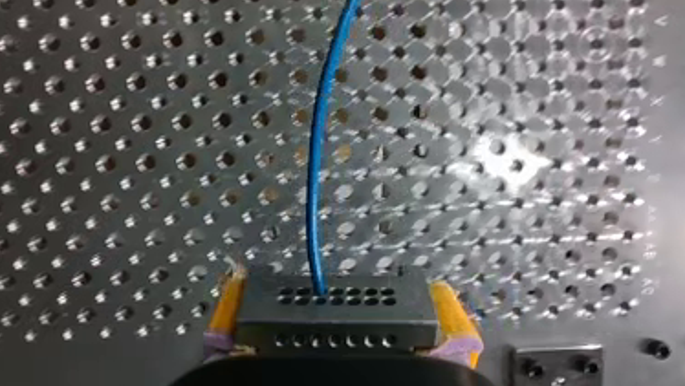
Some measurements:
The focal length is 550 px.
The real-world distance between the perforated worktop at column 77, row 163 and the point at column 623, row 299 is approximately 29.7 cm.
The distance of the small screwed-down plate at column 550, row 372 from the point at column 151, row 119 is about 25.1 cm.
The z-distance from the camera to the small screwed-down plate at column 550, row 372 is 30.2 cm.
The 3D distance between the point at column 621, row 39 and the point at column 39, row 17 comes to 28.7 cm.
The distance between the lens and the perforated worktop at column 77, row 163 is 27.8 cm.
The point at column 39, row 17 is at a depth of 26.8 cm.
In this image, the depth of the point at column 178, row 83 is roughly 27.7 cm.
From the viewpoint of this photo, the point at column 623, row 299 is 30.3 cm away.
